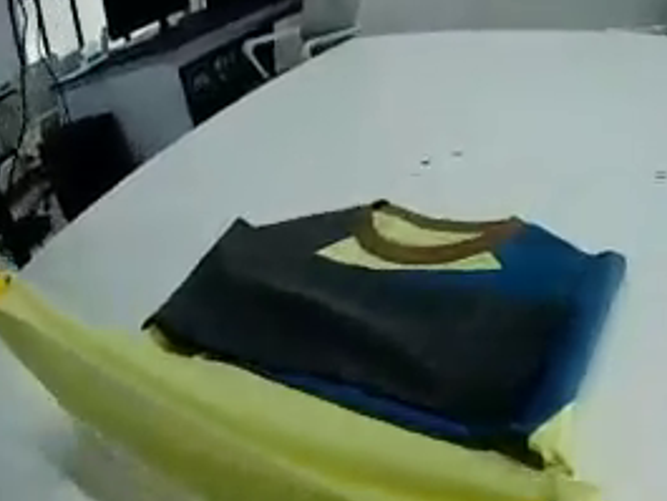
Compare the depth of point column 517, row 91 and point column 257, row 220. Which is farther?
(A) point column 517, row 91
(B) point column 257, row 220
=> (A) point column 517, row 91
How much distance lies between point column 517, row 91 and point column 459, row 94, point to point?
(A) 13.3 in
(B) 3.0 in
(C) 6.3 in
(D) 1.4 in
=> (B) 3.0 in
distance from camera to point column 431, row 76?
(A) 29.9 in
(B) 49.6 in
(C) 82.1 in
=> (A) 29.9 in
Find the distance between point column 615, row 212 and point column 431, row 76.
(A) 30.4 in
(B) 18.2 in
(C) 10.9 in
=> (B) 18.2 in
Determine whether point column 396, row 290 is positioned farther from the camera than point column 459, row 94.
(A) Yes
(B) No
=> (B) No
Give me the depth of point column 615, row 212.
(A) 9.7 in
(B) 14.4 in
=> (B) 14.4 in
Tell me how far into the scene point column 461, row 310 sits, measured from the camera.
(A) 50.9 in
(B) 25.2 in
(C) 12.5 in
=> (C) 12.5 in
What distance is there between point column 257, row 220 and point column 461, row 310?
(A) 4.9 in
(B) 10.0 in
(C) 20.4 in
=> (B) 10.0 in
